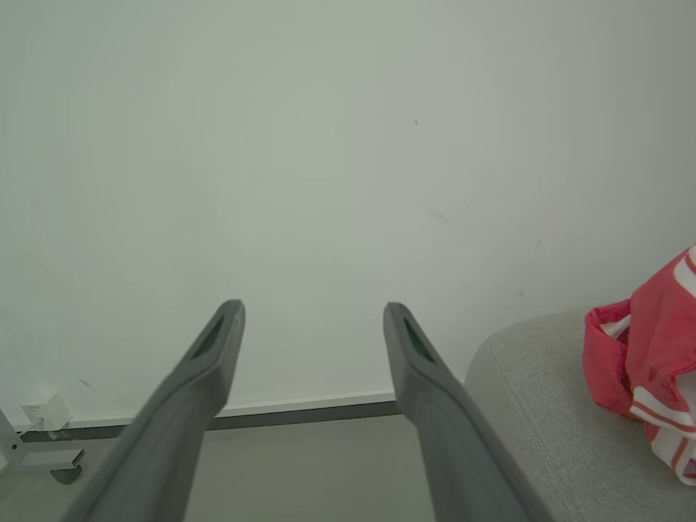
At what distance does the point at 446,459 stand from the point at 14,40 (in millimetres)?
904

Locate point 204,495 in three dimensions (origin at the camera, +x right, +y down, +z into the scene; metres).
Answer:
(-0.292, 0.479, 0.660)

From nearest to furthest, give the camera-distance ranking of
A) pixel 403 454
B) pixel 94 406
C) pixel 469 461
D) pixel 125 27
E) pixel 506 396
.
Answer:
pixel 469 461
pixel 506 396
pixel 125 27
pixel 403 454
pixel 94 406

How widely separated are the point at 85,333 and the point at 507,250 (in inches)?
36.74

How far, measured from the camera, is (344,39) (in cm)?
56.9

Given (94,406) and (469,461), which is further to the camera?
(94,406)

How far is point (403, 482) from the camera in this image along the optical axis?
0.632m

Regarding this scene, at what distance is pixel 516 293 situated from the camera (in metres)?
0.688

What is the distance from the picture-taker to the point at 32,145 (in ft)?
2.100

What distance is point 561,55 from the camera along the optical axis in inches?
22.14

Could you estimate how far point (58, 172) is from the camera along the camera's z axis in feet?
2.148

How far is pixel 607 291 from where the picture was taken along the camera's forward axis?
0.677 m

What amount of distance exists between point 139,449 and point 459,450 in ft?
0.194

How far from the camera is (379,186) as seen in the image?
2.093ft

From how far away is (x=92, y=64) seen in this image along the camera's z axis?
0.590 metres

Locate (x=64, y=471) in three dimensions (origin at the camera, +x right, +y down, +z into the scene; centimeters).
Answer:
(-66.8, 49.5, 72.4)

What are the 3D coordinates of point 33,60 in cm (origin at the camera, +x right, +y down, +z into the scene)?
(-55.9, -36.0, 58.9)

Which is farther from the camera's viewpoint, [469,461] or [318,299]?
[318,299]

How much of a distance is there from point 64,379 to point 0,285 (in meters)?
0.276

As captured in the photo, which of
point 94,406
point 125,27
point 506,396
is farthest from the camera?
point 94,406

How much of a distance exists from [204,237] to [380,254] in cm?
34.7

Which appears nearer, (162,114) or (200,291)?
(162,114)

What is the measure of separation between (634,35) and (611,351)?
52.4 cm
